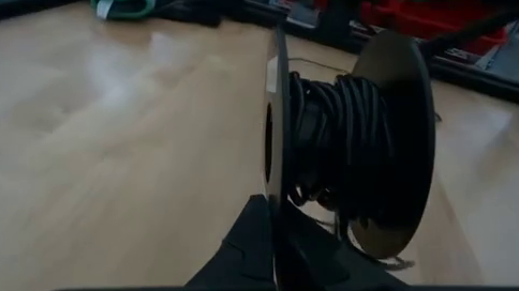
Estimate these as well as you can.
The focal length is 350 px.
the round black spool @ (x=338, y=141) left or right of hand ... right
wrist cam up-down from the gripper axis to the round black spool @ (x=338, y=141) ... 2.3 centimeters up
